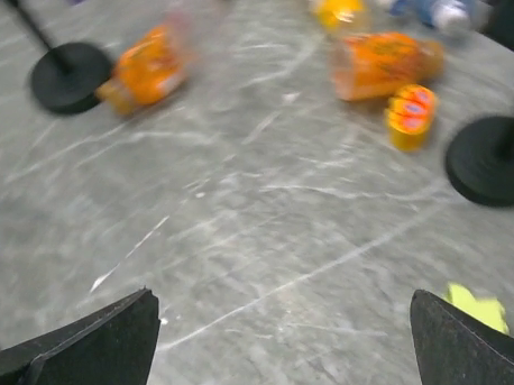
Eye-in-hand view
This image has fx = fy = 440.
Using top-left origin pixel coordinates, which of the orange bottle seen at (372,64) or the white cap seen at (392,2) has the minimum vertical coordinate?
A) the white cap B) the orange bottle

A

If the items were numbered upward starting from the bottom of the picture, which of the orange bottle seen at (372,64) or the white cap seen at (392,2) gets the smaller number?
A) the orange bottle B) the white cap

A

